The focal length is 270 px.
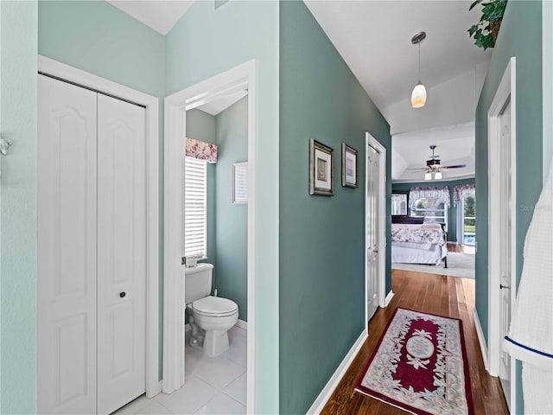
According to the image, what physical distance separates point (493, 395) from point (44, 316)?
3025 millimetres

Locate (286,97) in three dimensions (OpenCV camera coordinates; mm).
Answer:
(54, -603, 1498)

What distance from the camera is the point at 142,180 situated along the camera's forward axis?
193cm

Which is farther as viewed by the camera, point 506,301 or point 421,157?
point 421,157

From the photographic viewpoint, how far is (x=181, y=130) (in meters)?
2.04

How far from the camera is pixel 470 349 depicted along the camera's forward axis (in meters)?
2.64

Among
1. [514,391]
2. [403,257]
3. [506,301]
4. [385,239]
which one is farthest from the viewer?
[403,257]

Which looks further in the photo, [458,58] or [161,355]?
[458,58]

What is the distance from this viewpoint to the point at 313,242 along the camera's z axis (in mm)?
1810

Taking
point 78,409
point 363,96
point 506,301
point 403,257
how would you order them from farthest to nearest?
1. point 403,257
2. point 363,96
3. point 506,301
4. point 78,409

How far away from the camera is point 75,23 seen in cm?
157

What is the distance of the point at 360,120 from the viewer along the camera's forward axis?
9.06ft

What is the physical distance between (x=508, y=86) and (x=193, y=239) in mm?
2937

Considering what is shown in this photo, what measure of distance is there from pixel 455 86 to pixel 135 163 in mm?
3833

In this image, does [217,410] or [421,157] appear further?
[421,157]

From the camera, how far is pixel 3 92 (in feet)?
2.77

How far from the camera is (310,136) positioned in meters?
1.76

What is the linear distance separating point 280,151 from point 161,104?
1142 millimetres

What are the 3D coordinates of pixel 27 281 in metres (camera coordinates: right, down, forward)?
(-0.82, 0.24, 0.90)

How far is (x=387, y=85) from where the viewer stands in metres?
3.13

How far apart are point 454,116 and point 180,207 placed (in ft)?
11.6

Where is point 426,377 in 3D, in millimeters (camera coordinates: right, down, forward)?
(1203, 1362, 2197)

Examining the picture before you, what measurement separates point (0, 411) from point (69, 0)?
1.94 m
